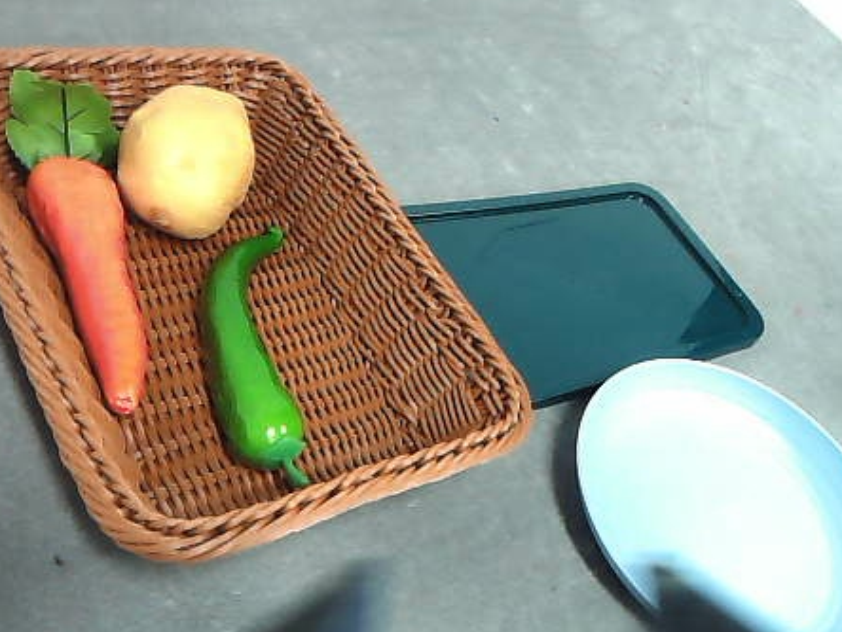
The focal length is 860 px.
1. Looking down the gripper's axis, how far ahead of the tips is the yellow-brown potato @ (x=186, y=160) in inches?
12.8
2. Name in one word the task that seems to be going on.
sorting
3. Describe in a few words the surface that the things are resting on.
a plain grey surface
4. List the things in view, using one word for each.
basket, carrot, potato, pepper, tray, plate
